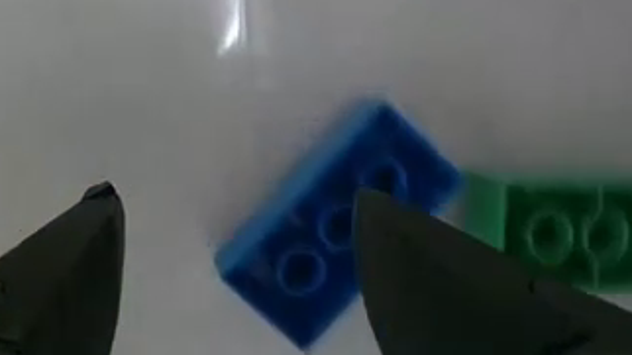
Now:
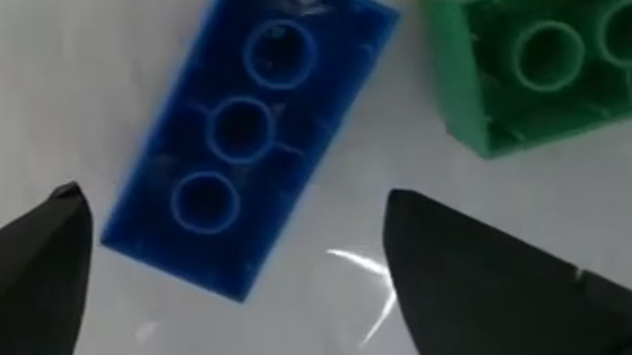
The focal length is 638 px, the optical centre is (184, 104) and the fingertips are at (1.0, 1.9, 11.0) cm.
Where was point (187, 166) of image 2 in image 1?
[296, 243]
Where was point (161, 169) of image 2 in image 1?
[279, 241]
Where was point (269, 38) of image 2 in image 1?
[378, 172]
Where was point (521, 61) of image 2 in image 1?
[533, 233]
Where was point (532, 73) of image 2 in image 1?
[540, 245]
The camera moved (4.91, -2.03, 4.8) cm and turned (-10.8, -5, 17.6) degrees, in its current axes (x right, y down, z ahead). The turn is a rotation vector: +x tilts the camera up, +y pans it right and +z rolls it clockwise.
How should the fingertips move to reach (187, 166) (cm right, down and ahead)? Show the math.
In image 1: (296, 243)
Lens distortion: small
With the camera's turn undone = (296, 243) rotated by (10.8, 5, -17.6) degrees = (370, 75)
Disparity in x = 370 - 187 = 183 px
Pixels from centre = 370 - 184 = 186 px
Depth = (focal length * move right - pixels from centre * move ahead) / disparity = (638 * 4.91 - 186 * 4.8) / 183 = (3132.58 - 892.8) / 183 = 2239.78 / 183 = 12.2 cm
Right of the camera = (x - centre x) * depth / focal length = (187 - 184) * 12.2 / 638 = 0.1 cm
Down from the camera = (y - centre y) * depth / focal length = (166 - 104) * 12.2 / 638 = 1.2 cm
From the fingertips = (right, down, depth) - fingertips = (0.1, 1.2, 12.2) - (1.0, 1.9, 11.0) = (-0.9, -0.7, 1.2) cm
Is that point where the fingertips would close? maybe
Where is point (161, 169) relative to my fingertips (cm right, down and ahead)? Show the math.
In image 1: (279, 241)
Lens distortion: small
With the camera's turn undone = (279, 241) rotated by (10.8, 5, -17.6) degrees = (353, 78)
Disparity in x = 353 - 161 = 192 px
Pixels from centre = 353 - 184 = 169 px
Depth = (focal length * move right - pixels from centre * move ahead) / disparity = (638 * 4.91 - 169 * 4.8) / 192 = (3132.58 - 811.2) / 192 = 2321.38 / 192 = 12.1 cm
Right of the camera = (x - centre x) * depth / focal length = (161 - 184) * 12.1 / 638 = -0.4 cm
Down from the camera = (y - centre y) * depth / focal length = (169 - 104) * 12.1 / 638 = 1.2 cm
From the fingertips = (right, down, depth) - fingertips = (-0.4, 1.2, 12.1) - (1.0, 1.9, 11.0) = (-1.4, -0.7, 1.1) cm
Is that point where the fingertips would close? maybe
